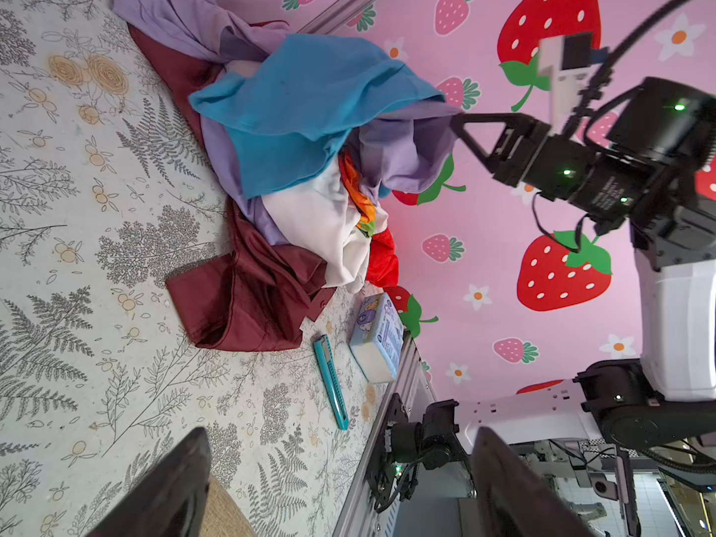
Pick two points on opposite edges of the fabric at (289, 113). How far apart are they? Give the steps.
Actual size ~ 20.8 cm
Edge pixels: (235, 147), (386, 54)
Apparent size = sqrt((386 - 235)**2 + (147 - 54)**2) = 177 px
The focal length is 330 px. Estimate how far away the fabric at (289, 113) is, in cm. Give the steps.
Distance from the camera = focal length * actual size / apparent size = 330 * 20.8 / 177 = 38.8 cm
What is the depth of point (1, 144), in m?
0.26
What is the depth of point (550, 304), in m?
0.74
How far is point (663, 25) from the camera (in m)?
0.54
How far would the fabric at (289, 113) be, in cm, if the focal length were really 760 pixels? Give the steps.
Distance from the camera = focal length * actual size / apparent size = 760 * 20.8 / 177 = 89.3 cm
